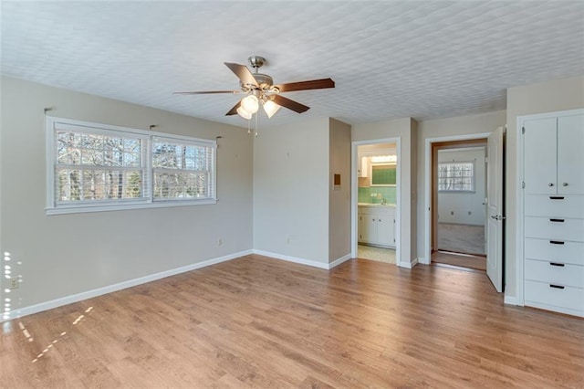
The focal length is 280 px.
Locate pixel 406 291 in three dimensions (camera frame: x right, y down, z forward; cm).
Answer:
(148, 125, 363)

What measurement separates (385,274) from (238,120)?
138 inches

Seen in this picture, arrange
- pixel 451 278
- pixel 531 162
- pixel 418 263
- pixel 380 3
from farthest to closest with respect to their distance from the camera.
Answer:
pixel 418 263 → pixel 451 278 → pixel 531 162 → pixel 380 3

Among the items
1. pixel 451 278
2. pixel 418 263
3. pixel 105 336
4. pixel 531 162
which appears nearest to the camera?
pixel 105 336

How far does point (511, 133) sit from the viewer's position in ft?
10.5

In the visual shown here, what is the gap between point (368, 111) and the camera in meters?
4.25

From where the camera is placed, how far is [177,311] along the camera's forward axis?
307 centimetres

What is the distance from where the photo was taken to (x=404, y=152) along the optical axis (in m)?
4.70

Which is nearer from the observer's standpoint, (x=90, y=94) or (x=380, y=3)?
(x=380, y=3)

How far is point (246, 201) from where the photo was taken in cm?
555

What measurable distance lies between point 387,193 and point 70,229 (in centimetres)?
586

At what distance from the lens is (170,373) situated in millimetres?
2072

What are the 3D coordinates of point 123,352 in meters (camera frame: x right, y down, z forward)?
(-1.39, 1.30, 2.33)

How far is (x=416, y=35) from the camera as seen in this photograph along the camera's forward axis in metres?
2.09

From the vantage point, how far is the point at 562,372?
2.06 m

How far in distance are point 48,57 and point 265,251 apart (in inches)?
163

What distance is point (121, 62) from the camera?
2.57m

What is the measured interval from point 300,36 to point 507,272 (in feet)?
11.3

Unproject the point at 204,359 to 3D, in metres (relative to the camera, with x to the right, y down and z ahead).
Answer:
(-0.69, 1.31, 2.24)

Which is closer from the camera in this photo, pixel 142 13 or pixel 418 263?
pixel 142 13

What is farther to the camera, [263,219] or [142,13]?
[263,219]

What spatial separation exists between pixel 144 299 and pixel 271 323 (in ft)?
5.50

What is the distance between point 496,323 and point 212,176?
4332mm
